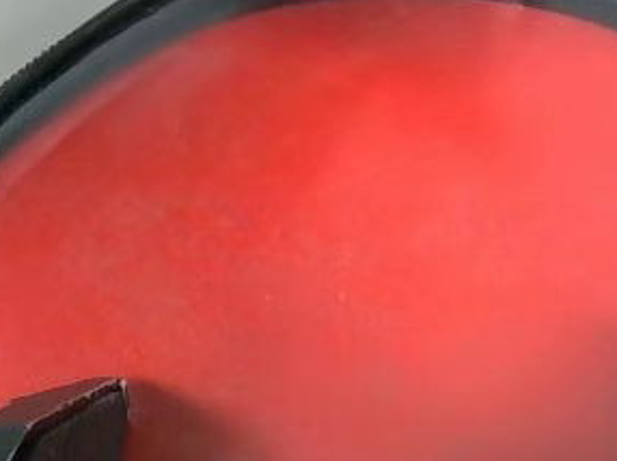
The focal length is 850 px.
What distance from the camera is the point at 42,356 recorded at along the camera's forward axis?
0.105 metres

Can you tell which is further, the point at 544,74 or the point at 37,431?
the point at 544,74

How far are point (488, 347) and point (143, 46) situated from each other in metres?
0.067

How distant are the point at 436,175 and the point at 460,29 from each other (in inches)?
1.03

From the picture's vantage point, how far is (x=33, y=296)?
0.109 meters

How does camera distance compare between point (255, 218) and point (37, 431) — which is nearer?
point (37, 431)

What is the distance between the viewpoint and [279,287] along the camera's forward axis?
112 millimetres

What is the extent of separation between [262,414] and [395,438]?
16 millimetres

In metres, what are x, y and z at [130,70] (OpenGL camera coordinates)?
(-0.026, 0.023, -0.127)

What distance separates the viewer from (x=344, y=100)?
4.90 inches

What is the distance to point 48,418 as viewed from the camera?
0.082 meters

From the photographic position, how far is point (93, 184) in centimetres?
11.8

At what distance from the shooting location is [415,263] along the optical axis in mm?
112

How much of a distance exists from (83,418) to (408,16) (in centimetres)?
7.8

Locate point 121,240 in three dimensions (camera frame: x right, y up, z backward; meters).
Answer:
(-0.025, -0.001, -0.114)

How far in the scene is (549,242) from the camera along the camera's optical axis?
0.372 feet

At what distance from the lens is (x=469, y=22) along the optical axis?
0.131 m

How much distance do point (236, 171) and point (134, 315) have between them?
0.082ft

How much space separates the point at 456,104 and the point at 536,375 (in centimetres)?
4.2

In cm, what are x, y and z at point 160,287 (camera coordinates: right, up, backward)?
(-1.9, -0.8, -11.1)

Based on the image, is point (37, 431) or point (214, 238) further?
point (214, 238)
